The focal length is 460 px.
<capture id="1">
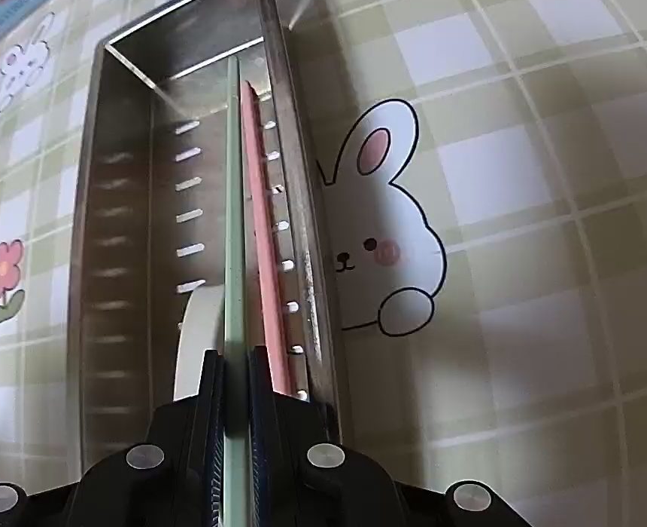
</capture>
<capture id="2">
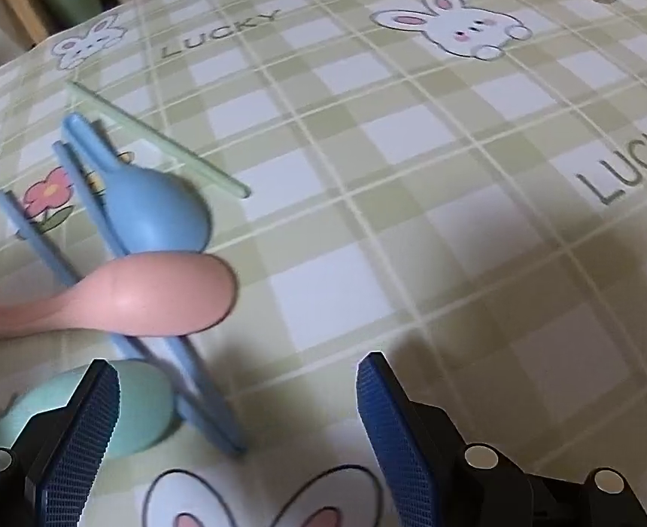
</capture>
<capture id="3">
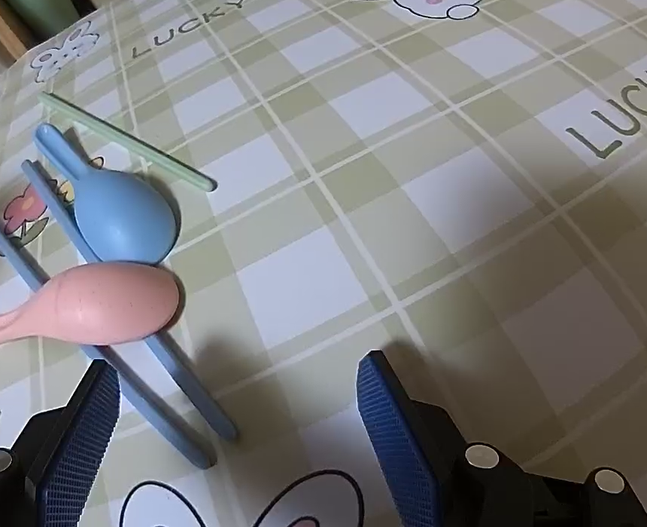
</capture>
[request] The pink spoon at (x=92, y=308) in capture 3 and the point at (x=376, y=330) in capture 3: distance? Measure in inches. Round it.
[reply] 4 inches
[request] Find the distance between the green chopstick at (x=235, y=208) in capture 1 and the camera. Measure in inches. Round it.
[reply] 6 inches
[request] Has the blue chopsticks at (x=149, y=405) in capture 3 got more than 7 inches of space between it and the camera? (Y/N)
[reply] N
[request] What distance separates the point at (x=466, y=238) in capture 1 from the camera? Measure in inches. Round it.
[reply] 6 inches
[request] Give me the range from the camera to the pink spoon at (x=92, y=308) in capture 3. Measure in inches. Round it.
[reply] 6 inches
